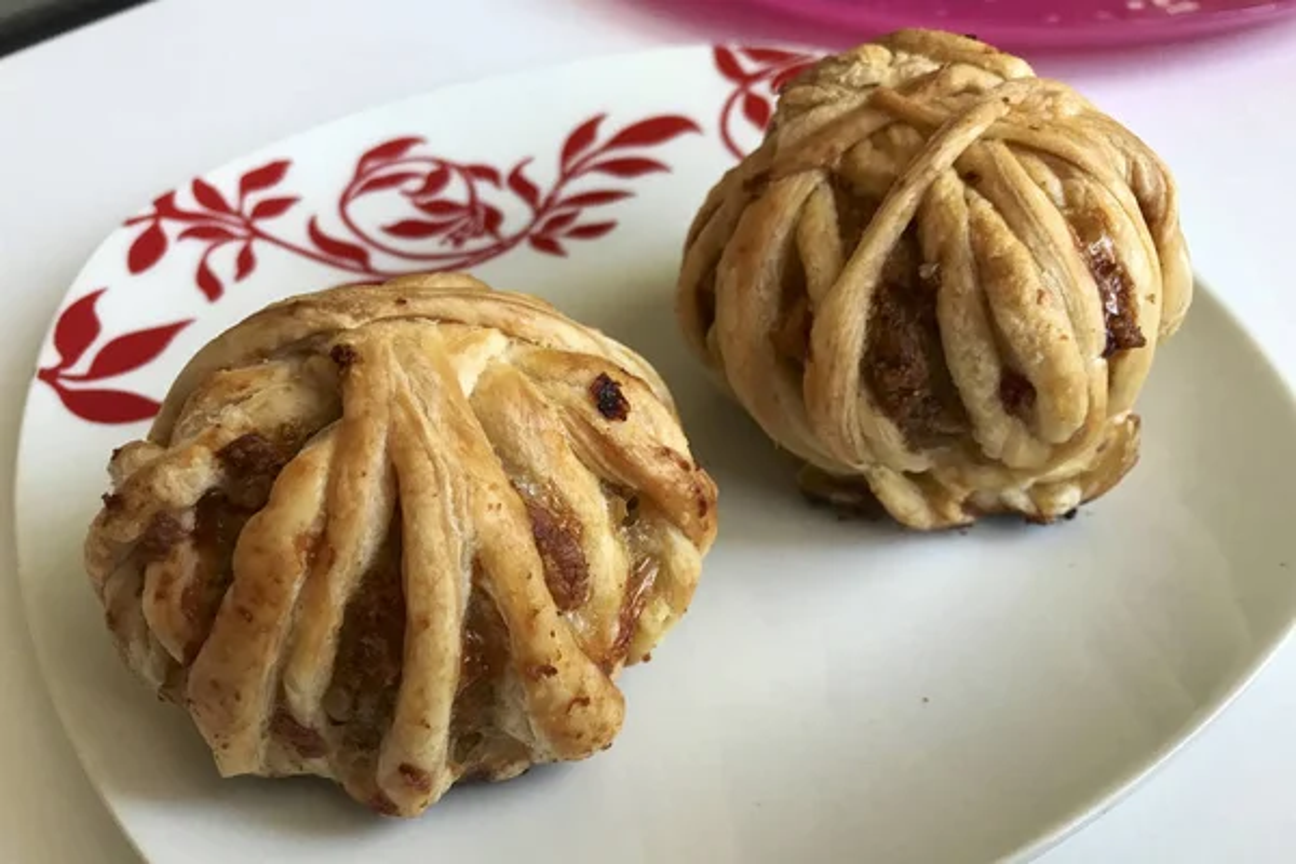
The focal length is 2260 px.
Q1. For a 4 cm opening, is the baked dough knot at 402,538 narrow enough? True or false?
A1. false

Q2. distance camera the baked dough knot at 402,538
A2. 28.3 cm

